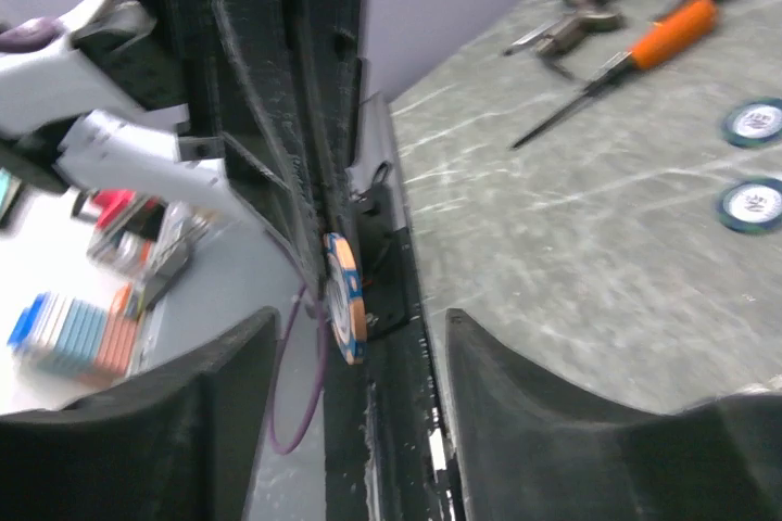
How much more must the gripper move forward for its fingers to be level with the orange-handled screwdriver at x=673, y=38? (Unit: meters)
0.296 meters
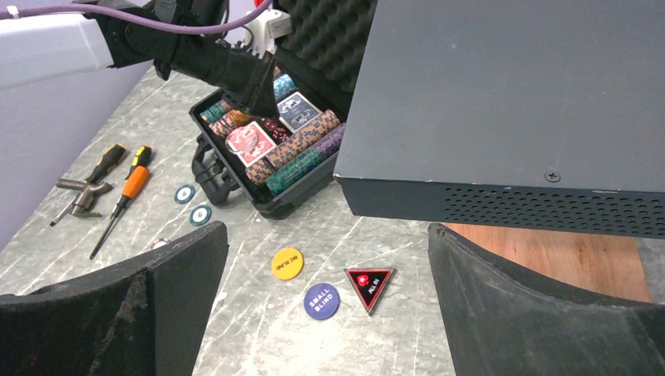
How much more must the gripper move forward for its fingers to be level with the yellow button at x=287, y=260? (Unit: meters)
0.156 meters
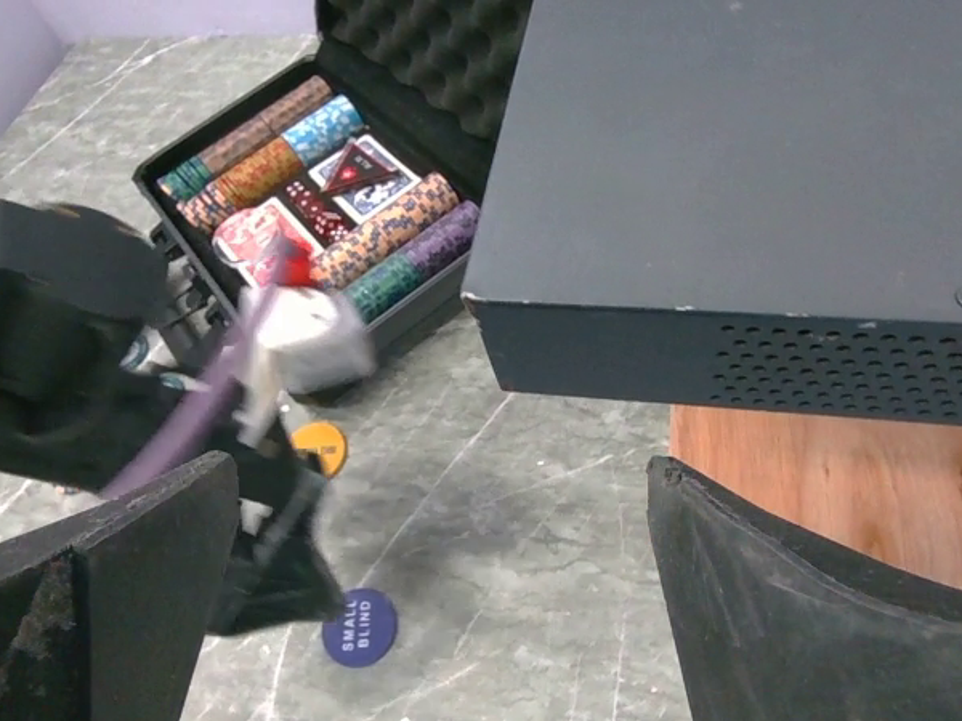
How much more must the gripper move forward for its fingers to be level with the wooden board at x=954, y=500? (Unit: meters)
0.118 meters
